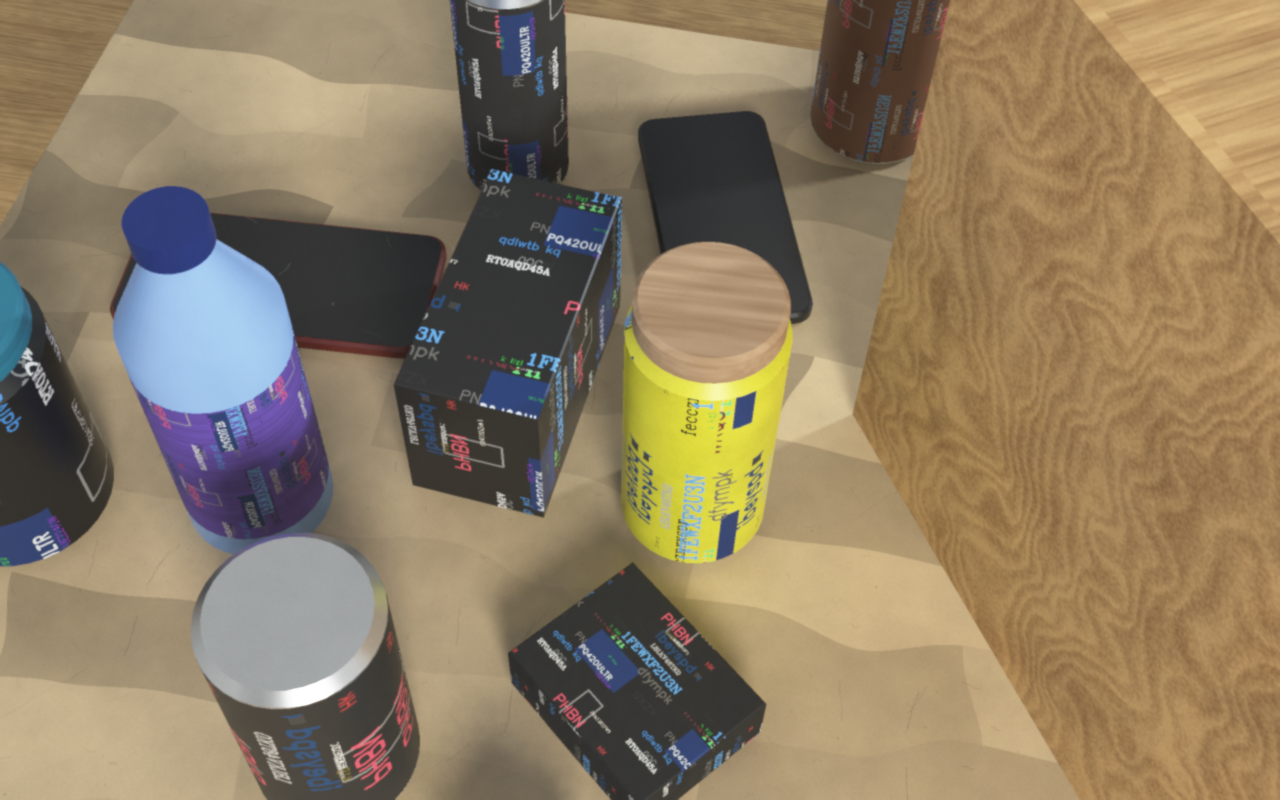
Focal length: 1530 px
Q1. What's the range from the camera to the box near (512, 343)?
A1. around 63.6 centimetres

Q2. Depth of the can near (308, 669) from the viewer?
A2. around 50.2 centimetres

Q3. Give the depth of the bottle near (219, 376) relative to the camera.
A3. around 56.2 centimetres

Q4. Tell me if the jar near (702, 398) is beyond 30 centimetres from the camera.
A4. yes

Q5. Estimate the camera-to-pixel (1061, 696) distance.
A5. around 59.6 centimetres

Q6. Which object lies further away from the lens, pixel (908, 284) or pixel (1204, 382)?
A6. pixel (908, 284)

